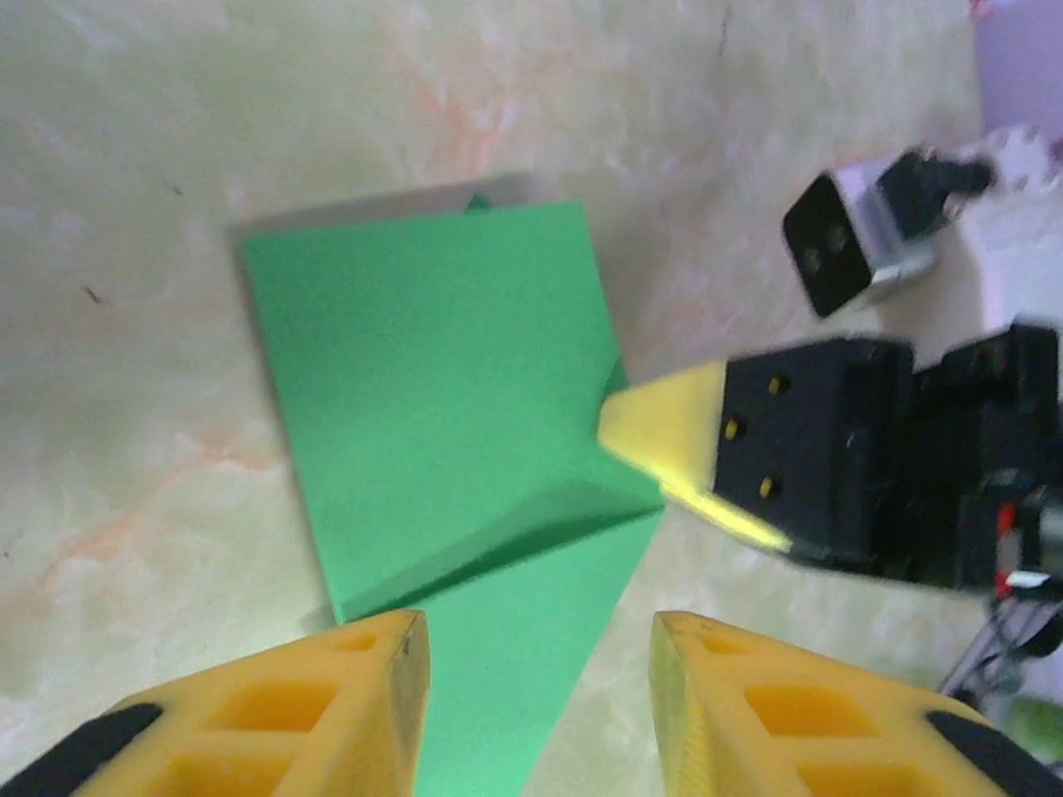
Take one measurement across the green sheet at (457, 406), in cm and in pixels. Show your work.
True span: about 14.8 cm
Edge pixels: (407, 220), (545, 735)
Span in the image = sqrt((545 - 407)^2 + (735 - 220)^2) = 533 px
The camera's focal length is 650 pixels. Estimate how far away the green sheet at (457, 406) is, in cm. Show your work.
Depth = focal length * true span / span in the image = 650 * 14.8 / 533 = 18.0 cm
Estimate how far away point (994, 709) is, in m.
0.506
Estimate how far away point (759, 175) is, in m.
0.306
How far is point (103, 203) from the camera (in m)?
0.139
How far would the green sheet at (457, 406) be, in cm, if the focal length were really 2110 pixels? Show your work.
Depth = focal length * true span / span in the image = 2110 * 14.8 / 533 = 58.6 cm
